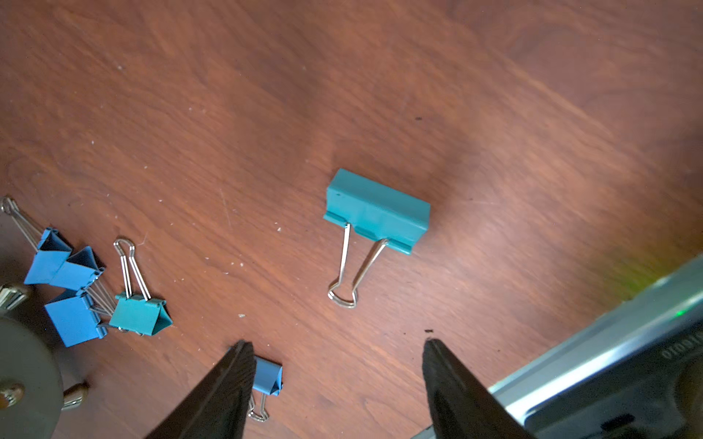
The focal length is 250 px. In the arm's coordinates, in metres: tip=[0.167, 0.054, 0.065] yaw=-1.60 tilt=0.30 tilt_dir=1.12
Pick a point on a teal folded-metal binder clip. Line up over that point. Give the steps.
Teal folded-metal binder clip: pixel (386, 215)
Spot straight below the gripper: (369, 271)
Offset right in the image ≈ 0.010 m
Offset up in the image ≈ 0.040 m
Image right, in the arm's axes = (cos(yaw), sin(yaw)) = (cos(-1.60), sin(-1.60)) = (-0.029, -1.000)
Image up, in the arm's axes = (-sin(yaw), cos(yaw)) = (1.000, -0.029)
Move = offset right × image right + offset up × image up = 0.010 × (-0.029, -1.000) + 0.040 × (1.000, -0.029) = (0.040, -0.011) m
Goal = tip + move = (0.167, 0.054) + (0.040, -0.011) = (0.207, 0.043) m
Length of the move = √(0.040² + (-0.011)²) = 0.041 m
Lined up to begin with (within 0.02 m)? 0.041 ≥ 0.02, so no
